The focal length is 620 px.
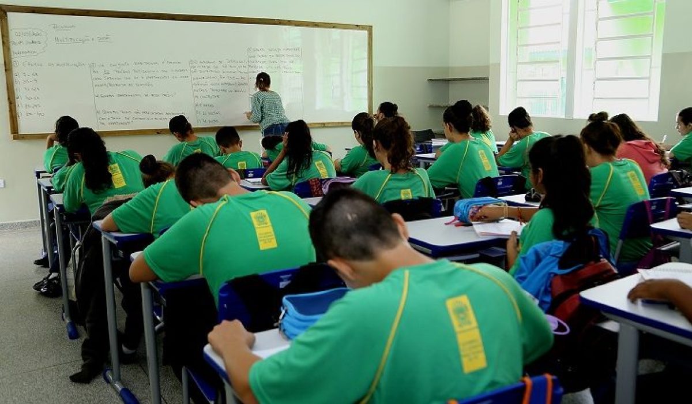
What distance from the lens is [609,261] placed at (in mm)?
2141

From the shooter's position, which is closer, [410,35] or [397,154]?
[397,154]

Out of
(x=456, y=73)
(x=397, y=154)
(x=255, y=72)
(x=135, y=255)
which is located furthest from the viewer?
(x=456, y=73)

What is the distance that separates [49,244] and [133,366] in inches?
71.2

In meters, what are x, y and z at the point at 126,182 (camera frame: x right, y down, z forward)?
(-1.37, -0.12, 3.89)

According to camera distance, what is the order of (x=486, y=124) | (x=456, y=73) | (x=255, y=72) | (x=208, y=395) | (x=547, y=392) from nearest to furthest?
(x=547, y=392) → (x=208, y=395) → (x=486, y=124) → (x=255, y=72) → (x=456, y=73)

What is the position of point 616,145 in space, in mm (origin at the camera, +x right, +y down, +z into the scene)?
(1384, -288, 3188)

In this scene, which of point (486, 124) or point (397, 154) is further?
point (486, 124)

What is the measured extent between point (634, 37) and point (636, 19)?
199 mm

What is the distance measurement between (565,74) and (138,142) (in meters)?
5.53

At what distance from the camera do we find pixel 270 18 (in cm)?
812

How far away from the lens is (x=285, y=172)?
183 inches

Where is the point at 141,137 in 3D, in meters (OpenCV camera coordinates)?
(-2.45, -0.77, 7.45)

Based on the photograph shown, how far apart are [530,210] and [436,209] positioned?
559mm

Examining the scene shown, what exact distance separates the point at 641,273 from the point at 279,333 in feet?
3.90

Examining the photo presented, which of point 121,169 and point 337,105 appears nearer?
point 121,169

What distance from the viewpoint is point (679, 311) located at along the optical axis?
1.70 meters

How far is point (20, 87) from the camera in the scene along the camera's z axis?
668cm

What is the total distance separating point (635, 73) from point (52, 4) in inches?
266

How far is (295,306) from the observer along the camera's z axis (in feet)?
5.37

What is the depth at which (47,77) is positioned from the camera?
679 centimetres

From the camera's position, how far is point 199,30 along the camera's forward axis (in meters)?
7.59

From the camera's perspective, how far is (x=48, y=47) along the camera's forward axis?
6746 mm
